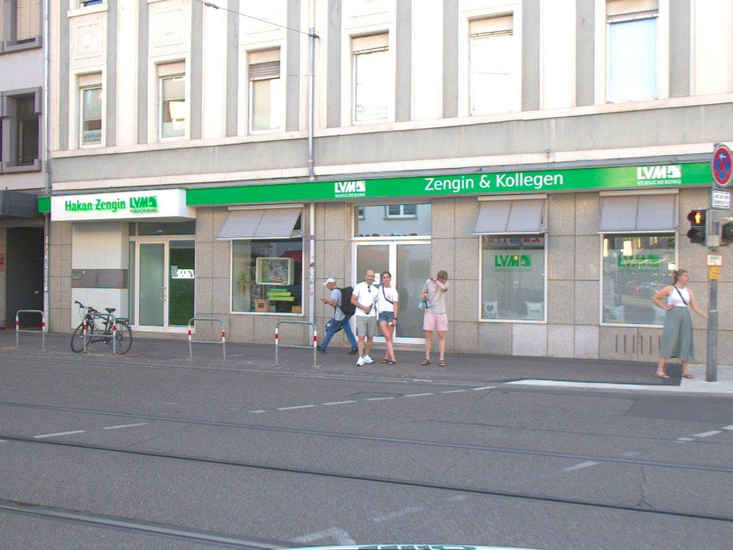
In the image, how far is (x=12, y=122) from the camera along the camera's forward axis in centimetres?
2203

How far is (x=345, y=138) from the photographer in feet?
57.1

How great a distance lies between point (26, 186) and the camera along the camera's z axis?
21912 millimetres

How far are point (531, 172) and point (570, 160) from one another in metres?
0.84

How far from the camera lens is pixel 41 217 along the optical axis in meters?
21.0

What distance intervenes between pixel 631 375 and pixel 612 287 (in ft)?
7.47

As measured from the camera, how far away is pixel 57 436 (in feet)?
25.5

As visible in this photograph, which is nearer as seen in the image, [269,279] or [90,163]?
[269,279]

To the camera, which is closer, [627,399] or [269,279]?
[627,399]

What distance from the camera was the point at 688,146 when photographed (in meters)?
14.0

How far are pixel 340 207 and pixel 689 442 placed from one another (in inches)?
438

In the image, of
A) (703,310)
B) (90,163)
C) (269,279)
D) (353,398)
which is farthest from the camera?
(90,163)

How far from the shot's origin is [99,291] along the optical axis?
2052cm

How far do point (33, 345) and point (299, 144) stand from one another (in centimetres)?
905

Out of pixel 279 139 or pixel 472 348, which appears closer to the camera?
pixel 472 348

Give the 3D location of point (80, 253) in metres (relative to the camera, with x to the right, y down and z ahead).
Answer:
(-8.07, -0.57, 20.99)

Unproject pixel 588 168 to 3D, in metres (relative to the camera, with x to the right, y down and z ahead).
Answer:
(4.52, -2.06, 14.99)

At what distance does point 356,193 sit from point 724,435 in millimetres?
10344

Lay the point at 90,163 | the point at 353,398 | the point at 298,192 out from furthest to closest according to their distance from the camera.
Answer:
the point at 90,163 → the point at 298,192 → the point at 353,398

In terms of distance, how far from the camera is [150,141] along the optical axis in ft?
65.5

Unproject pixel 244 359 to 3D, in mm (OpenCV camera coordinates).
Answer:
(-2643, 1744, 16149)

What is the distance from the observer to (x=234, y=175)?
18765mm

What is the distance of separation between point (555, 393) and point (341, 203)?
7.39 meters
